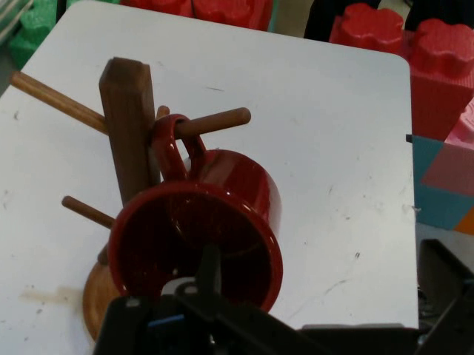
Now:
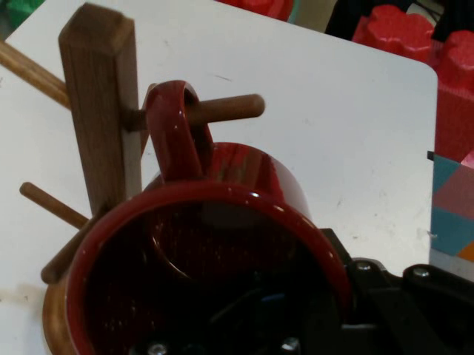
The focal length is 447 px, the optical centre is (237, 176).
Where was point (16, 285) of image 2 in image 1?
[57, 290]
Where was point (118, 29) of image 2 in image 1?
[140, 74]
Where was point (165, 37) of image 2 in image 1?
[158, 58]
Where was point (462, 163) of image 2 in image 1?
[446, 142]
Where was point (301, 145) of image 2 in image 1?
[292, 141]
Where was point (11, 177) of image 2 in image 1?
[39, 198]
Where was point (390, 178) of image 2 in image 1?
[374, 162]
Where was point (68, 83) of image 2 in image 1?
[106, 116]
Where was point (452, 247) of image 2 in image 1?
[447, 222]
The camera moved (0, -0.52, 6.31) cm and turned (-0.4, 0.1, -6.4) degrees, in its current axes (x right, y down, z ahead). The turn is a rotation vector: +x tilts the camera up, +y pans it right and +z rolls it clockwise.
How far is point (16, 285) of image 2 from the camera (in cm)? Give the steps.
Match in image 1: (57, 290)
Lens distortion: small
With the camera's turn undone = (57, 290) rotated by (0.4, -0.1, 6.4) degrees = (45, 266)
Parallax in x = 45 - 16 = 29 px
Pixels from centre = 45 - 237 = -192 px
Depth = (focal length · move right - pixels from centre · move ahead) / parallax = (447 · 0 - (-192) · 6.31) / 29 = (0 - (-1211.52)) / 29 = 1211.52 / 29 = 41.8 cm
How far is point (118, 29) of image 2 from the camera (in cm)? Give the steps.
Match in image 1: (140, 74)
Lens distortion: small
With the camera's turn undone = (140, 74) rotated by (0.4, -0.1, 6.4) degrees = (151, 60)
Parallax in x = 151 - 118 = 33 px
Pixels from centre = 151 - 237 = -86 px
Depth = (focal length · move right - pixels from centre · move ahead) / parallax = (447 · 0 - (-86) · 6.31) / 33 = (0 - (-542.66)) / 33 = 542.66 / 33 = 16.4 cm
